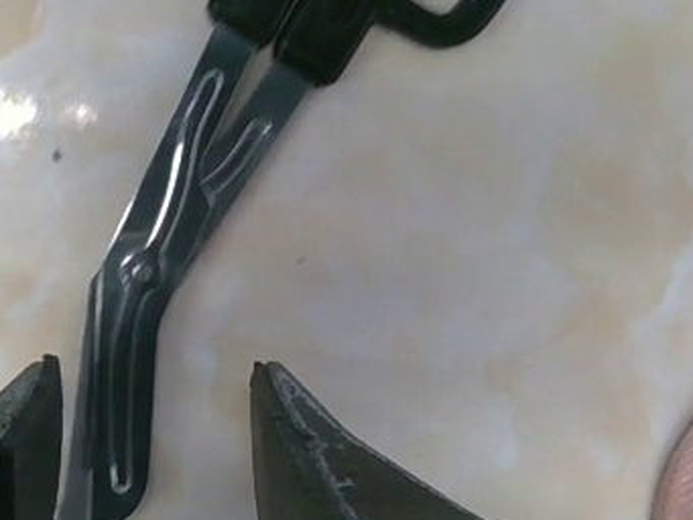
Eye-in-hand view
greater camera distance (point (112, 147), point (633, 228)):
point (633, 228)
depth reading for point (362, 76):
159 millimeters
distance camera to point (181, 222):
151 millimeters
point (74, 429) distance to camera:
152 millimeters
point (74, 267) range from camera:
151 millimeters
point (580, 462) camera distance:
178 millimeters
